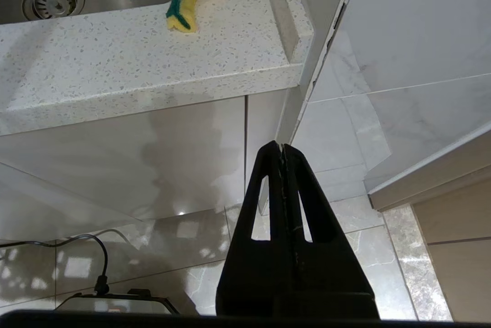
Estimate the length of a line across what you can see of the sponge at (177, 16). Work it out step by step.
Actual span ≈ 2.8 cm
Opposite edges: (166, 16), (194, 16)
Apparent span = 194 - 166 = 28 px
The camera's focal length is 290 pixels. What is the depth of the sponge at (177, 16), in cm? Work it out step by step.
Distance = focal length * actual span / apparent span = 290 * 2.8 / 28 = 29.0 cm
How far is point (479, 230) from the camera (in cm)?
85.7
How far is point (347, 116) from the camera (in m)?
0.430
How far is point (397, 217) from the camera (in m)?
1.118
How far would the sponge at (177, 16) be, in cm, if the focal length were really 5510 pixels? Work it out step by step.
Distance = focal length * actual span / apparent span = 5510 * 2.8 / 28 = 551.0 cm
